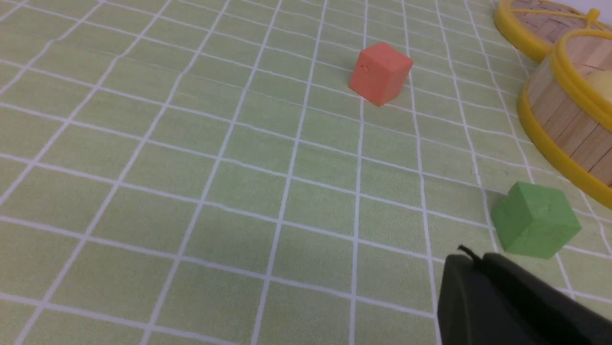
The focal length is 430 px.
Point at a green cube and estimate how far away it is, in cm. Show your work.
Location: (534, 220)
Opposite edges: (503, 248), (563, 192)
Apparent size = √((563 - 503)² + (248 - 192)²) = 82 px
Physical size ≈ 5.5 cm
Distance = focal length · physical size / apparent size = 430 · 5.5 / 82 = 28.8 cm
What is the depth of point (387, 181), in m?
0.31
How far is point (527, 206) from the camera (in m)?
0.27
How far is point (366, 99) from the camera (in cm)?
37.5
